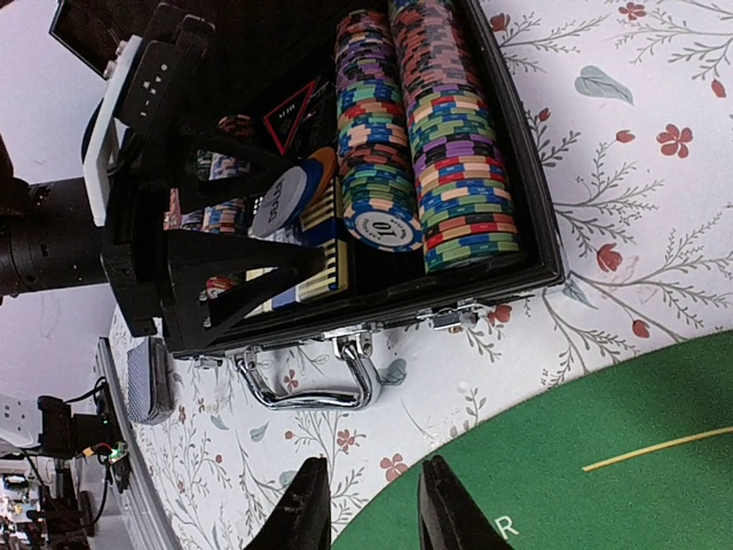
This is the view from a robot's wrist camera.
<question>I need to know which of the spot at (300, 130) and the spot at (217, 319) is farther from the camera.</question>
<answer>The spot at (300, 130).</answer>
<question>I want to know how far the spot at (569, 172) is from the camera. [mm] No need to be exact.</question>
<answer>Roughly 153 millimetres.</answer>
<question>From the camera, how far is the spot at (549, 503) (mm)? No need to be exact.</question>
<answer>Roughly 127 millimetres.</answer>
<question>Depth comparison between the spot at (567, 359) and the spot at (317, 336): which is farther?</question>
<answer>The spot at (317, 336).</answer>
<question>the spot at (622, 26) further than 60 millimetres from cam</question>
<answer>Yes.</answer>
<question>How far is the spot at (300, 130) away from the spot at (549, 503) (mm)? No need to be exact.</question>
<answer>Roughly 264 millimetres.</answer>
